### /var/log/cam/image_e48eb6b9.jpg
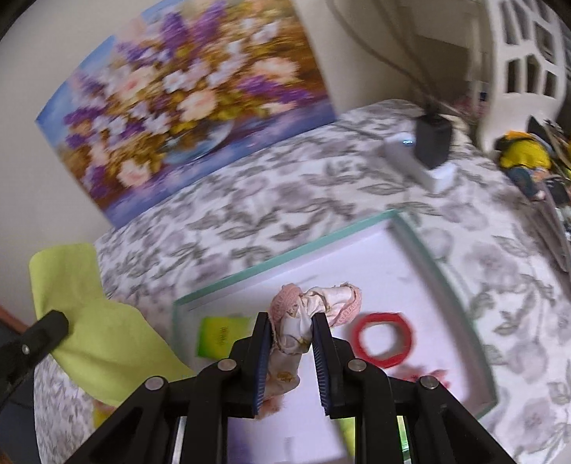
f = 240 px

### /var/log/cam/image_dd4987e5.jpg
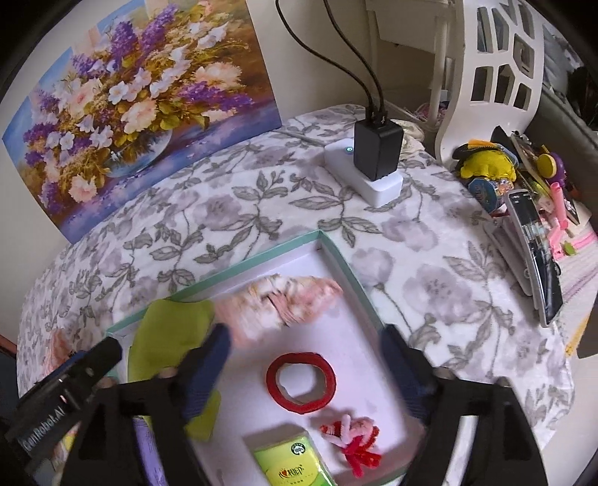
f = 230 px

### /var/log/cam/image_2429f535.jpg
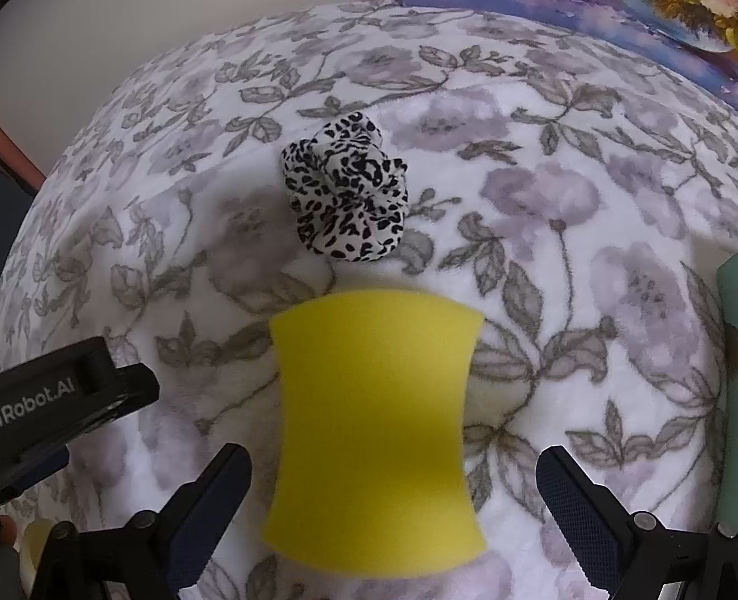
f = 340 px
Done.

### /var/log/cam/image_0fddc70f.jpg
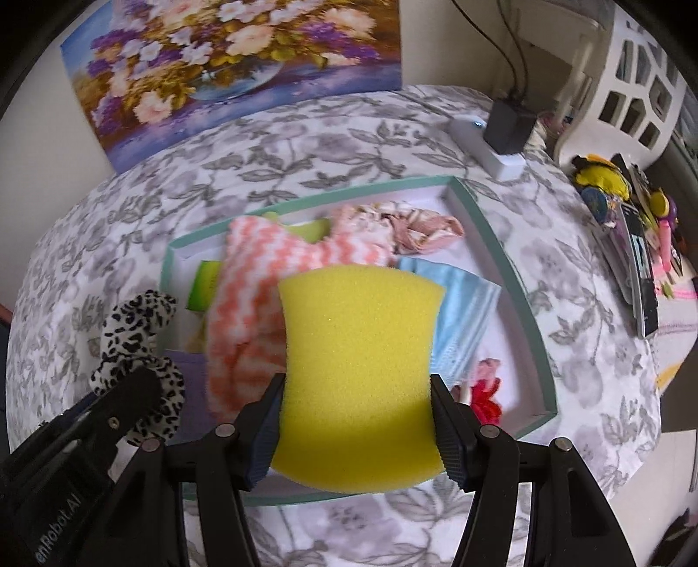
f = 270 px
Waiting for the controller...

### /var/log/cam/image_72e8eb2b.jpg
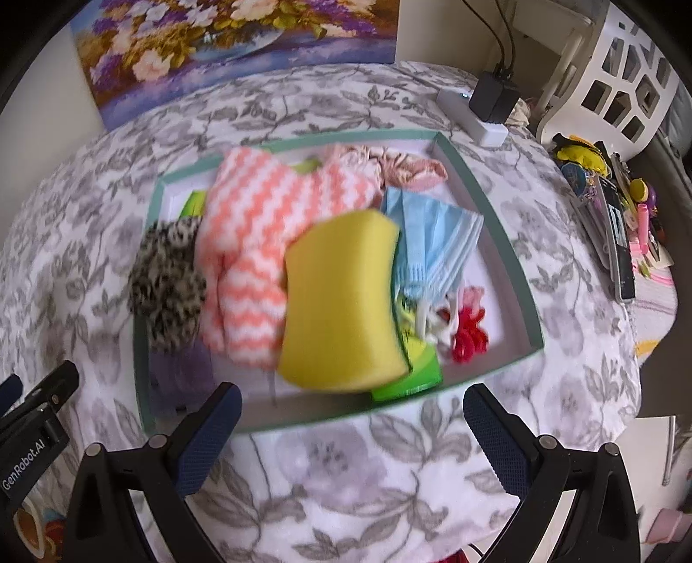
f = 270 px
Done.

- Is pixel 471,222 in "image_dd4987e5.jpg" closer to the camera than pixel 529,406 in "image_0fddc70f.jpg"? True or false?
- false
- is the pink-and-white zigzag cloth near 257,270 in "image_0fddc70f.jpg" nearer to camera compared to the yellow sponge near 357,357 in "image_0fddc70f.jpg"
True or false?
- false
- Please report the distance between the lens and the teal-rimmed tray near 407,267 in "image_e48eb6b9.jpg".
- 228mm
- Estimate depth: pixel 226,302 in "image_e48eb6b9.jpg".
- 272mm
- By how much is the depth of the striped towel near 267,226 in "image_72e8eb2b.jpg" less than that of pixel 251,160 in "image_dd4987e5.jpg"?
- 184mm
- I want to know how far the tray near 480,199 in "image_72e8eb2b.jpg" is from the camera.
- 206mm
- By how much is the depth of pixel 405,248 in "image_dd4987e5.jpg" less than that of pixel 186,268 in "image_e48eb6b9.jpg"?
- 105mm
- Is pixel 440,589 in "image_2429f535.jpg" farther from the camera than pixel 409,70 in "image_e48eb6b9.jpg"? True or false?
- false
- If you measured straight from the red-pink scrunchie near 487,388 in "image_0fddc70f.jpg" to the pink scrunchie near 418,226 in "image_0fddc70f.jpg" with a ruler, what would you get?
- 131mm
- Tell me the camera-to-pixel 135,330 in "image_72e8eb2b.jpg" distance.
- 145mm
